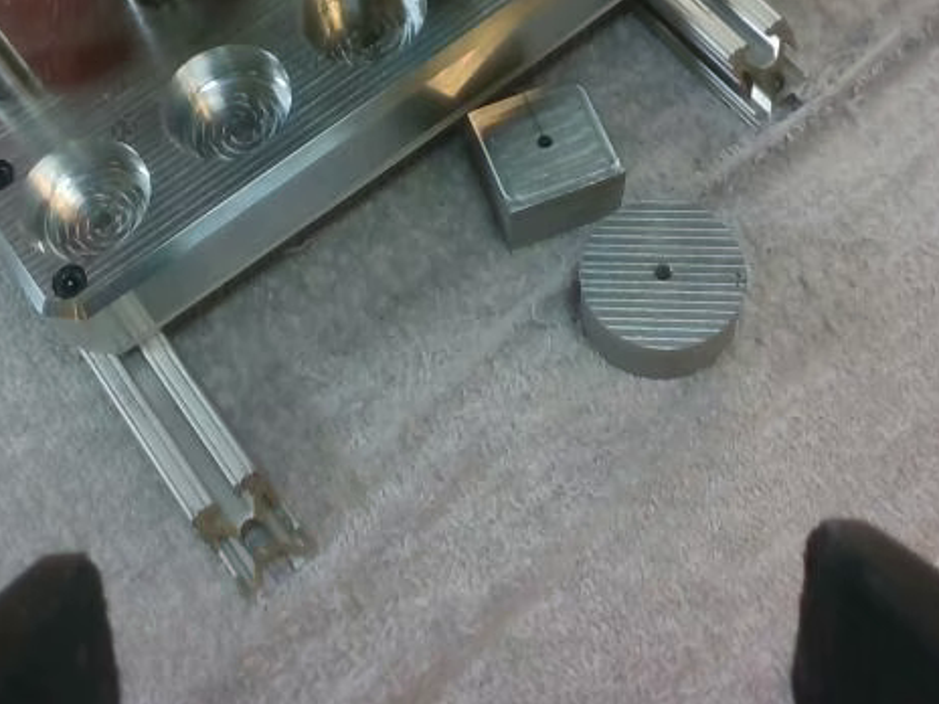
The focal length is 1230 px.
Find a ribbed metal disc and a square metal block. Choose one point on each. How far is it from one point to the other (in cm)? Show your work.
Ribbed metal disc: at (660, 286), depth ~ 37.0 cm
Square metal block: at (545, 158), depth ~ 39.2 cm
Difference across the image ~ 5.1 cm
Depth difference = 39.2 - 37.0 = 2.2 cm
Total distance = sqrt(difference across the image**2 + depth difference**2) = sqrt(5.1**2 + 2.2**2) = 5.6 cm
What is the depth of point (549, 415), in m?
0.387
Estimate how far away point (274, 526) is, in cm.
37.3
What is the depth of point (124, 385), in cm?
38.5
